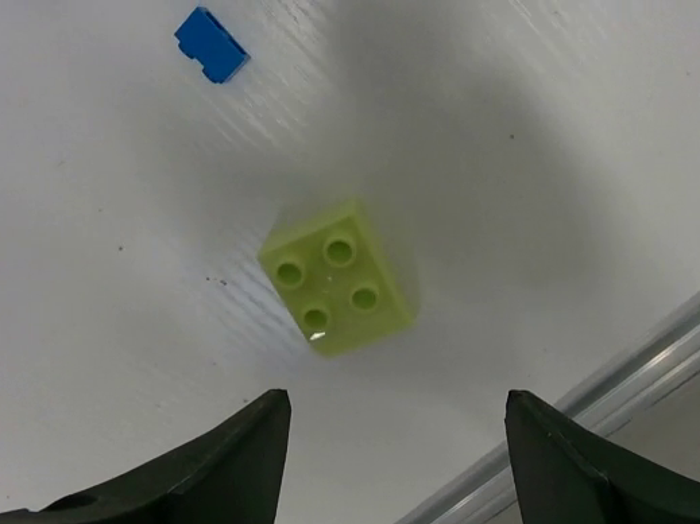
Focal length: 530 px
[request] Which way, right or left, should the small blue brick seen at (208,43) be shifted to be centred horizontally in the image?
[reply] Right.
[request] Is the yellow-green lego seen at (324,263) wider than 20 mm across?
[reply] Yes.
[request] Which side of the image would the yellow-green lego seen at (324,263) move toward on its way to the small blue brick seen at (208,43), the left or the right?
[reply] Left.
[request] Does the small blue brick seen at (208,43) need to move down or up in the image so that it reaches the yellow-green lego seen at (324,263)?
[reply] Down.
